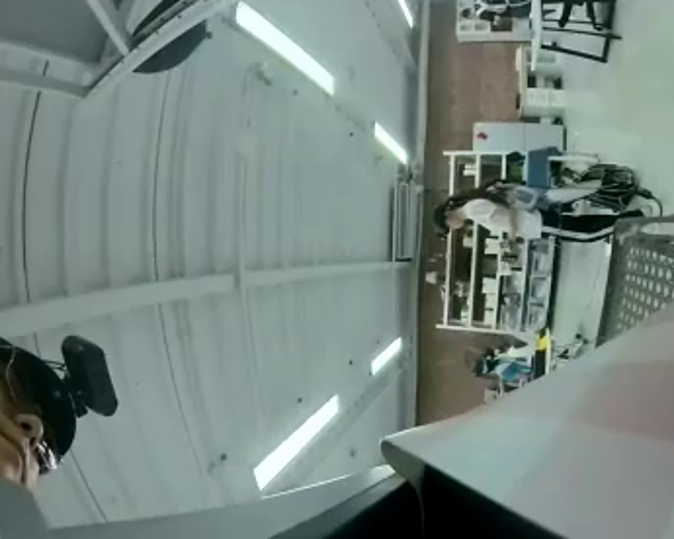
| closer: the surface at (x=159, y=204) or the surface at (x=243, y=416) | surface at (x=159, y=204) |
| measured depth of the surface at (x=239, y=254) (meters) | 2.14 |
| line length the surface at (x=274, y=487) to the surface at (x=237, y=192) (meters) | 2.35 |
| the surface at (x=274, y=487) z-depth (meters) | 2.17 |
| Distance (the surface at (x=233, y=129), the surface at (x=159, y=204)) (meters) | 0.71 |
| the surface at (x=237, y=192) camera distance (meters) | 2.14 |
